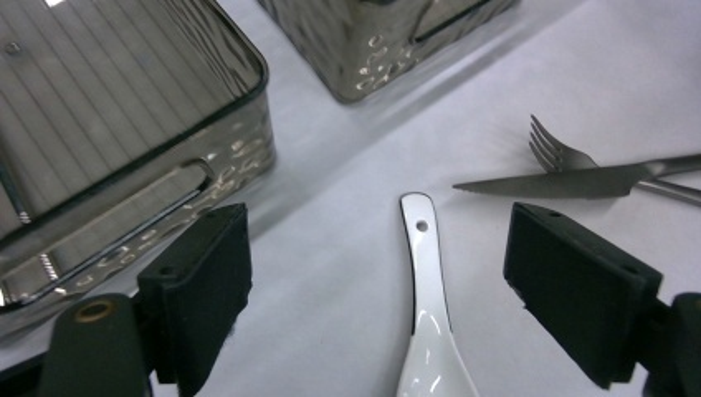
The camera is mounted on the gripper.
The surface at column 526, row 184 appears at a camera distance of 7 in.
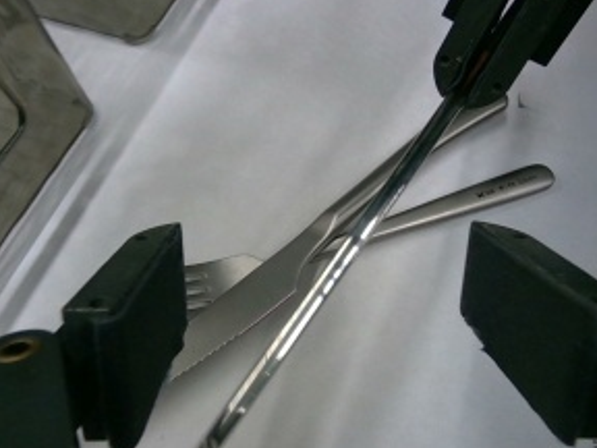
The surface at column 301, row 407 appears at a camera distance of 6 in.
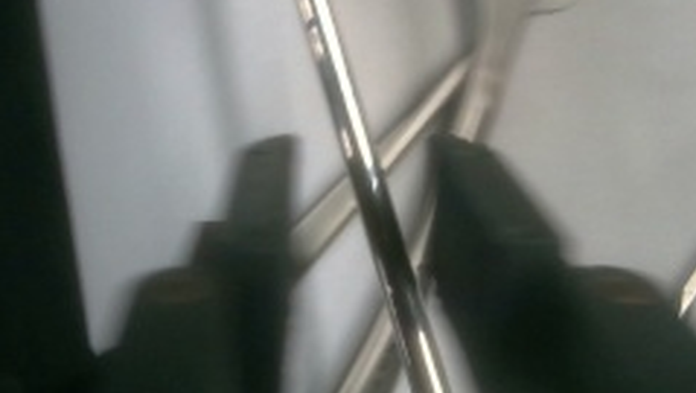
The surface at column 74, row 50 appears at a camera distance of 6 in.
